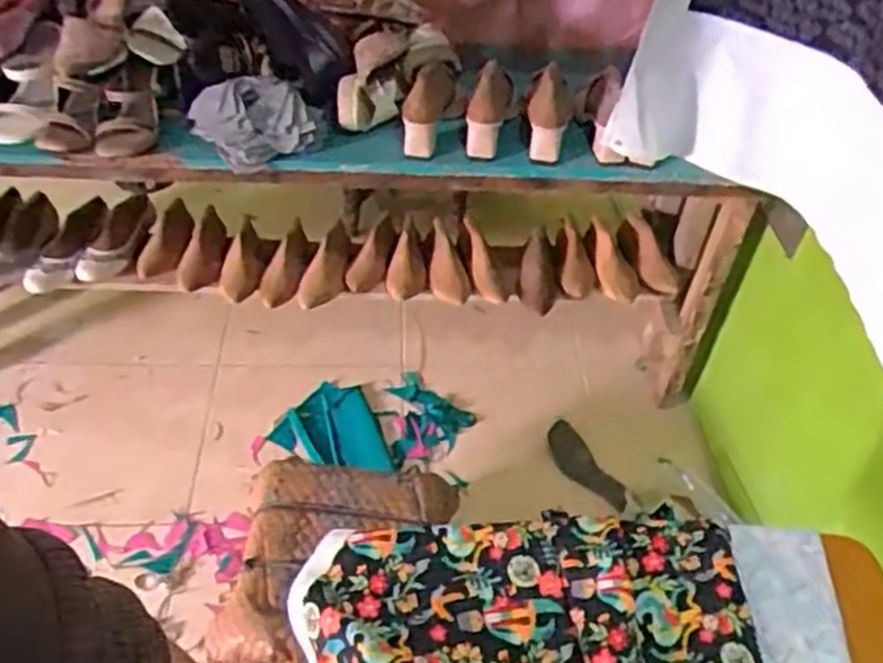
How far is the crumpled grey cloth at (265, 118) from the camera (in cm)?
131.7
